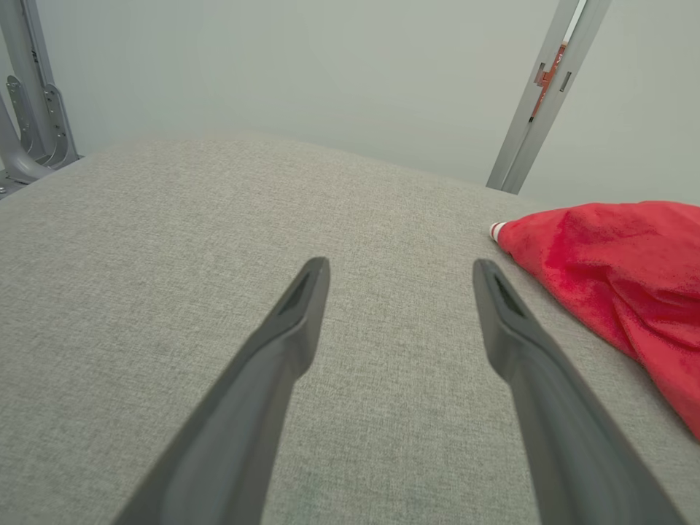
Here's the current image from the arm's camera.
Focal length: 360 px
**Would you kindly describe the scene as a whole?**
Two grey gripper fingers reach over a broad, grey, fabric-like surface that is largely bare. A crumpled red cloth with a small white-striped end lies at the right edge. Metal framework stands at the upper left and upper right in front of a pale, plain background.

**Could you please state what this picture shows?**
The picture shows a gripper's two fingers extended over a grey textured surface, with a bunched piece of fabric lying to the right.

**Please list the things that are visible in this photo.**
A grey fabric-like surface, a red cloth, two grey gripper fingers, metal framework and a pale wall or panel are in view.

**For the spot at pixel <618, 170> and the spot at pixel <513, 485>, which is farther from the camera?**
The spot at pixel <618, 170>.

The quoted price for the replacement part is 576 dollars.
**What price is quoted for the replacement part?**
576 dollars

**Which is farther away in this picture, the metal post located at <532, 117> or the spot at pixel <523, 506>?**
The metal post located at <532, 117>.

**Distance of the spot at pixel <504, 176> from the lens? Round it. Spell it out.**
Seventy-three centimetres.

